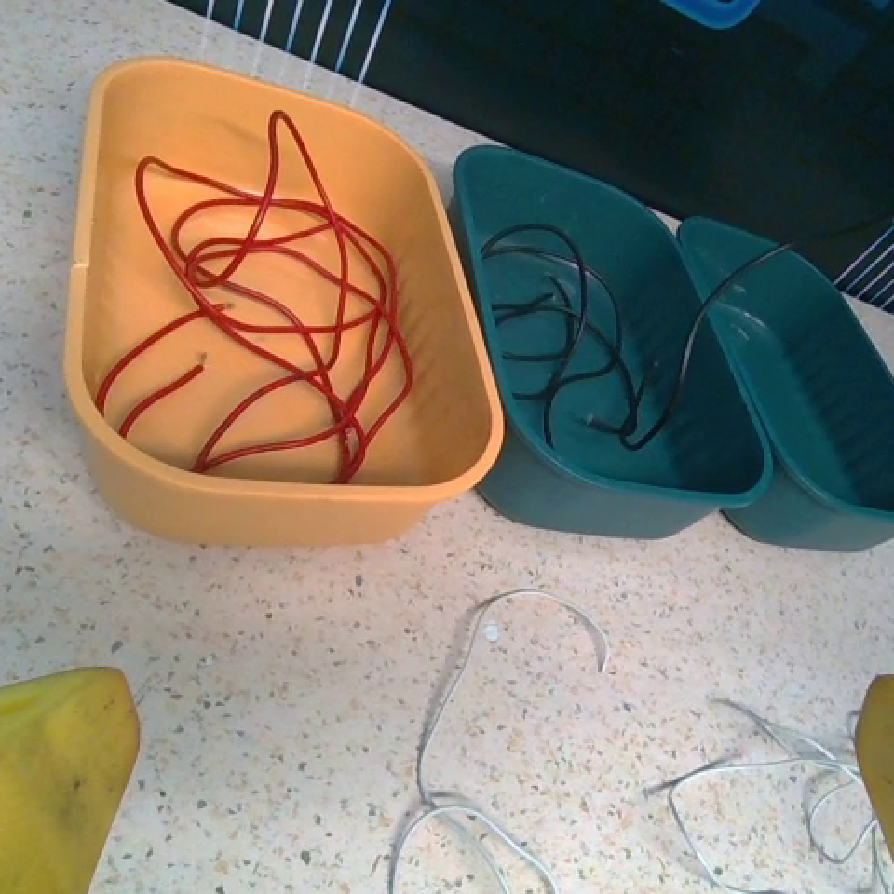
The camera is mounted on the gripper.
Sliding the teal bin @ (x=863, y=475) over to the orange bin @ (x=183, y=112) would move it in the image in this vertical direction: up.
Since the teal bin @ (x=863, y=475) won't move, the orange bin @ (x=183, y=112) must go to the right in the image to meet it.
